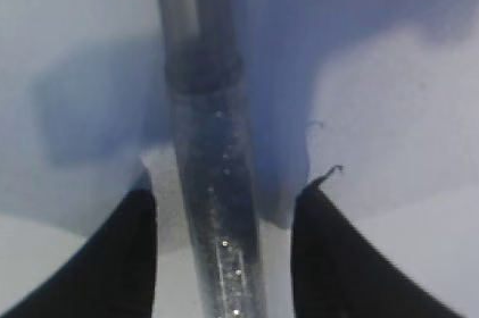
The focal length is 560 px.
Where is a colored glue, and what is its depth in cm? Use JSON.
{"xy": [212, 203], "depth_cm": 10.9}
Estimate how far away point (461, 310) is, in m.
0.153
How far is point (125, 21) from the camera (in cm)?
9.8
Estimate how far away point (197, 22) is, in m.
0.091
